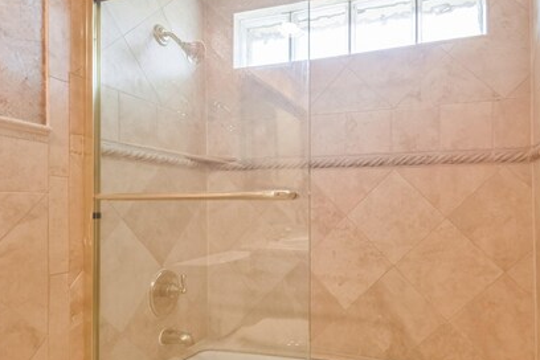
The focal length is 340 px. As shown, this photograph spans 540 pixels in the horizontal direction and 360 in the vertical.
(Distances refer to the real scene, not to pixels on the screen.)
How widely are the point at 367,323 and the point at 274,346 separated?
546mm

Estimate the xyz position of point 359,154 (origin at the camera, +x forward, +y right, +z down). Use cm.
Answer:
(160, 43, -12)

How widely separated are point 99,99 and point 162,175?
0.34m

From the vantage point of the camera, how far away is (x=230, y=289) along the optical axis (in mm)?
1350

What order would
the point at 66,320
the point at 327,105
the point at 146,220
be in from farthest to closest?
the point at 327,105, the point at 146,220, the point at 66,320

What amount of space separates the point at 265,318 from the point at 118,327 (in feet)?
1.77

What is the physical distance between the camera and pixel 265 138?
1.27 m

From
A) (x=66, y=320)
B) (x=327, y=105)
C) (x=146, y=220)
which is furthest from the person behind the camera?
(x=327, y=105)

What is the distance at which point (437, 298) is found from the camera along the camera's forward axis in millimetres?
1398

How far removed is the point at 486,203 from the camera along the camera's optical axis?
136cm

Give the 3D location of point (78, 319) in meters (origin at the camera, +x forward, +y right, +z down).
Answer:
(1.19, -0.64, 0.48)

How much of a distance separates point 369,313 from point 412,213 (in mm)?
506

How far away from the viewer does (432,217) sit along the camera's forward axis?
4.72 feet

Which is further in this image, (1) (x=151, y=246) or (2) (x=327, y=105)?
(2) (x=327, y=105)

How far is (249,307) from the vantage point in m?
1.30

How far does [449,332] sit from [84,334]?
1428mm

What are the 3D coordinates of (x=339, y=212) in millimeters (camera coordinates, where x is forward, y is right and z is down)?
(1616, 343, 161)

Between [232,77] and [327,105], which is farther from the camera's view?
[327,105]

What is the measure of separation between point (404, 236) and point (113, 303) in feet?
3.99

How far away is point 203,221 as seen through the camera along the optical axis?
4.61 feet

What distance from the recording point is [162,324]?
136 centimetres

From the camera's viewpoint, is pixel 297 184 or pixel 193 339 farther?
pixel 193 339

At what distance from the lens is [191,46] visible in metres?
1.44
